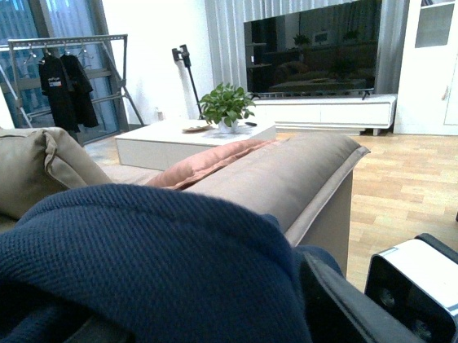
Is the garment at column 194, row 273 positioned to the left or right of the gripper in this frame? left
